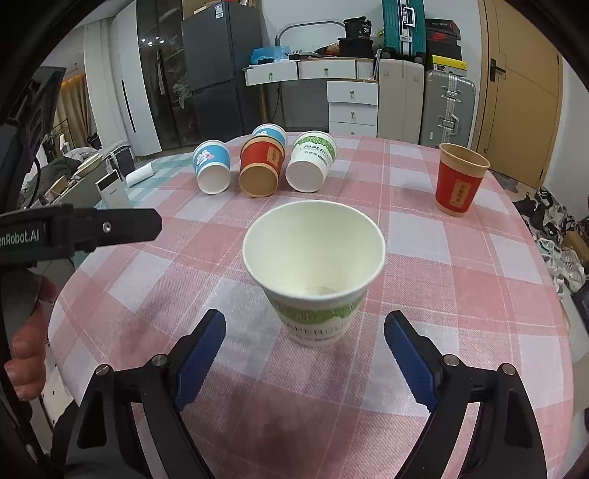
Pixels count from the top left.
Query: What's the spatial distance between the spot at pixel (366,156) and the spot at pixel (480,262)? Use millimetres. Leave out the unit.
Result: 307
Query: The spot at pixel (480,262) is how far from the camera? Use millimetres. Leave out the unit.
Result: 203
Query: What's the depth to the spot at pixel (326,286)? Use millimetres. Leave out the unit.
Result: 177
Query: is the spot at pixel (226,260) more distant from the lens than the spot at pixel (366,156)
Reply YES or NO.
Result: NO
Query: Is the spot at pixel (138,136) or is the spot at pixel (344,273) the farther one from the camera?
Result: spot at pixel (138,136)
